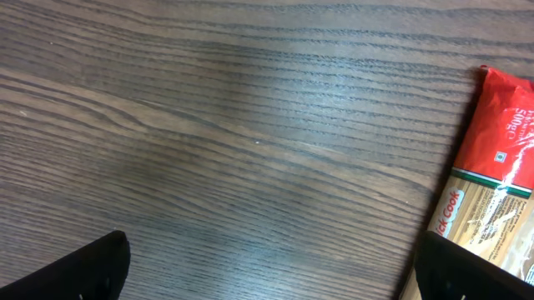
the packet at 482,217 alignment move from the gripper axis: right 13cm and down 3cm
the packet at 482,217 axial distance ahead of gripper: 5cm
